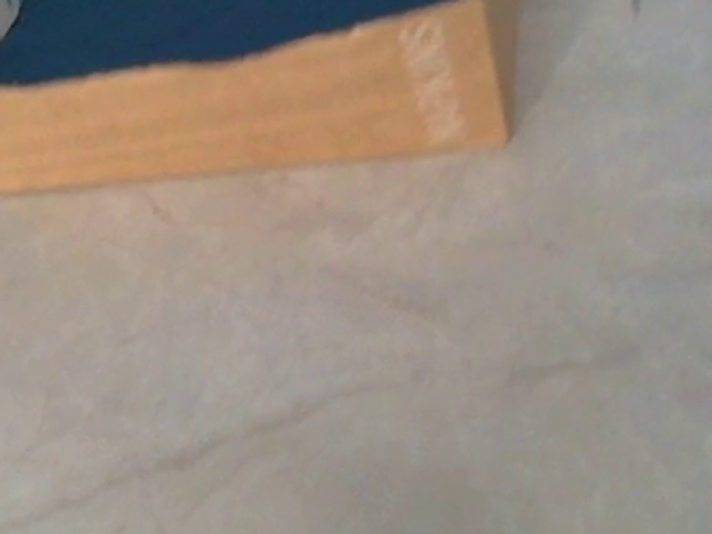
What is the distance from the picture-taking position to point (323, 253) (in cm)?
26.4

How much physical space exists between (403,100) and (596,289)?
0.268 feet

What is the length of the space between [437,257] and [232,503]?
0.093m

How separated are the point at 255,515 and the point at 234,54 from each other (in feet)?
0.473

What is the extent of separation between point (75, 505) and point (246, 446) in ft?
0.173

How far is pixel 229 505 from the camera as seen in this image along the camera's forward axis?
217 millimetres

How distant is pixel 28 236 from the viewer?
0.307 m

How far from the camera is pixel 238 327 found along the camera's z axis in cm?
25.4

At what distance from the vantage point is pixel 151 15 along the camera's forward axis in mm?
303

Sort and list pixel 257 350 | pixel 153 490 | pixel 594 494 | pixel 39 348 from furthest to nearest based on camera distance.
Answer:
1. pixel 39 348
2. pixel 257 350
3. pixel 153 490
4. pixel 594 494

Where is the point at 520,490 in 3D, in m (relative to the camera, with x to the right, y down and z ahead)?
(0.039, 0.054, 0.201)

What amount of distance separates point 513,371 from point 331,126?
0.332 ft

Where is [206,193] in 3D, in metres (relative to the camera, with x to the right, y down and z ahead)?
(-0.054, -0.026, 0.296)

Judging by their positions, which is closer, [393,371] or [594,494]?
[594,494]

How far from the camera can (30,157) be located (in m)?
0.300

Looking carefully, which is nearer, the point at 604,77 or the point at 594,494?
the point at 594,494

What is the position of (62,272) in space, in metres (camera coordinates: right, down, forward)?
(-0.105, 0.002, 0.290)

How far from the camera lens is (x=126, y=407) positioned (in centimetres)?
24.6

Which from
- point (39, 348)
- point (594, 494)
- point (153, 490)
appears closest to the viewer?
point (594, 494)

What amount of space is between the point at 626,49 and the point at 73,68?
0.623 feet

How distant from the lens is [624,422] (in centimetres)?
20.6

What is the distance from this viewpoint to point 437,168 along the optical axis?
274 millimetres
